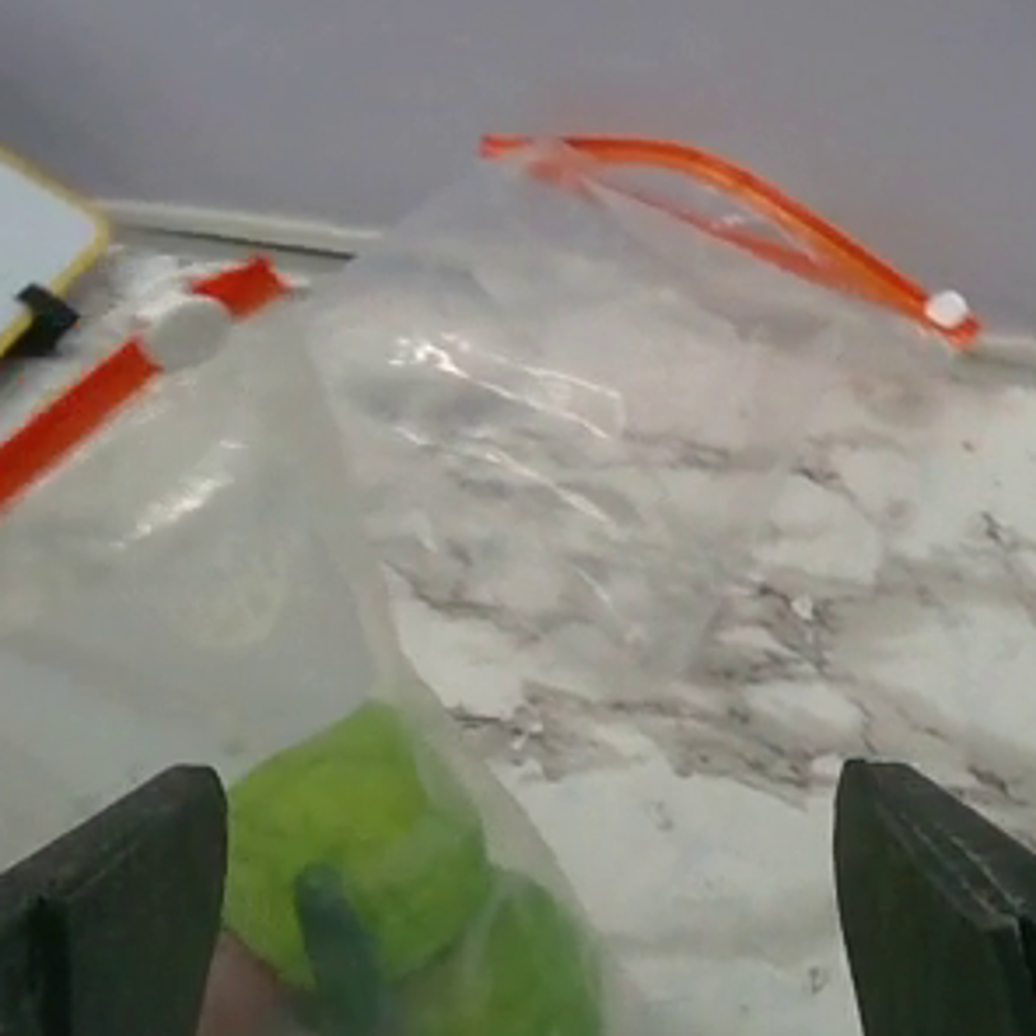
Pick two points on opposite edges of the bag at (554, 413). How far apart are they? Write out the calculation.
Real size ≈ 22.0 cm
Edges: (413, 576), (758, 180)
Apparent size = √((758 − 413)² + (576 − 180)²) = 525 px
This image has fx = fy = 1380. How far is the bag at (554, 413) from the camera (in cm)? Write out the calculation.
Depth = focal length × real size ÷ apparent size = 1380 × 22.0 ÷ 525 = 57.8 cm
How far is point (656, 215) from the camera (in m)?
0.58
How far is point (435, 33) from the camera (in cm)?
62.5
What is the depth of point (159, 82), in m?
0.73
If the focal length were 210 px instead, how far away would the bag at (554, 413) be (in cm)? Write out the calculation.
Depth = focal length × real size ÷ apparent size = 210 × 22.0 ÷ 525 = 8.8 cm
